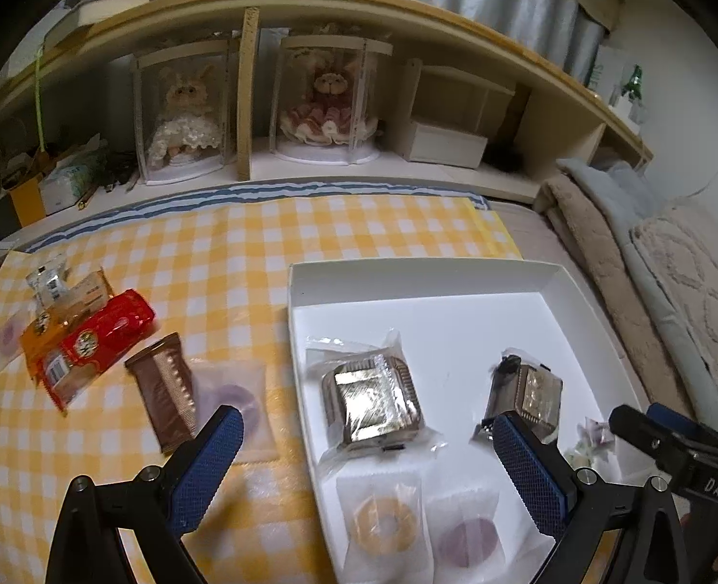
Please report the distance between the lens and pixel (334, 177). 14.8 inches
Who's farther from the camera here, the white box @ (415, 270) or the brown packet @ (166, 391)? The white box
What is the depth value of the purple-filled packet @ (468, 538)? 5.7 inches
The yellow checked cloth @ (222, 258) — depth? 10.0 inches
